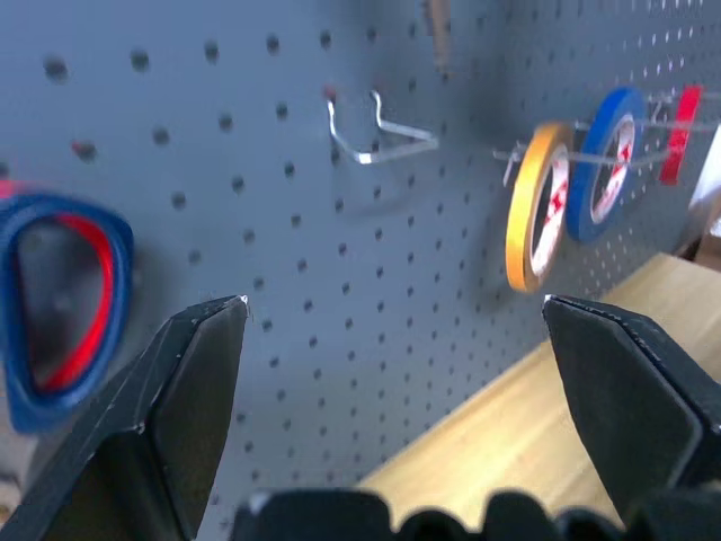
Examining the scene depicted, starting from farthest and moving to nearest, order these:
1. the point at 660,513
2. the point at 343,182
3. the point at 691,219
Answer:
the point at 691,219 > the point at 343,182 > the point at 660,513

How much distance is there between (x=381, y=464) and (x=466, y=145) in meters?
0.237

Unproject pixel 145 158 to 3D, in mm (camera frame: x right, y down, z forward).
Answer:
(-75, -40, 154)

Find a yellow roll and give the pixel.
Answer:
[536,210]

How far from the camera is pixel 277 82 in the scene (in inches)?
6.83

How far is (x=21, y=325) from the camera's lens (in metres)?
0.130

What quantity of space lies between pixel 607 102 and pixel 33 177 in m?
0.340

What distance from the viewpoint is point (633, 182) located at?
1.400 feet

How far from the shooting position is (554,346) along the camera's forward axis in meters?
0.104

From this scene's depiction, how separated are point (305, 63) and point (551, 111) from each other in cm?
18.9

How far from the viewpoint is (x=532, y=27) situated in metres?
0.251

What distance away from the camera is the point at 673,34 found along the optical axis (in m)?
0.360

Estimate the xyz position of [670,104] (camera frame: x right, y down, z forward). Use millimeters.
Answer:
(290, -158, 408)

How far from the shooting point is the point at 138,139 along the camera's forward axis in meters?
0.151

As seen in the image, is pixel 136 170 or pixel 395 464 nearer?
pixel 136 170

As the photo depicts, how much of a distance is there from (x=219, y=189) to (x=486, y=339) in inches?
10.10

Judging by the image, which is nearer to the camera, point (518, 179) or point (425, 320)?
point (518, 179)

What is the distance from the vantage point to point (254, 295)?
0.205 m
